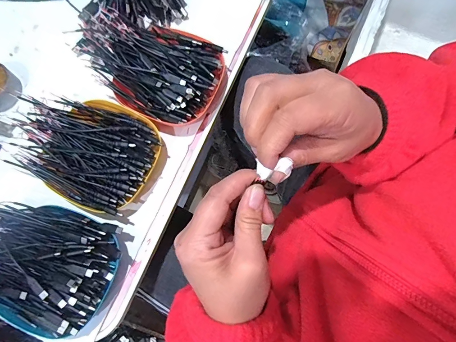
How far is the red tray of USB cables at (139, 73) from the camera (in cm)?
42.3
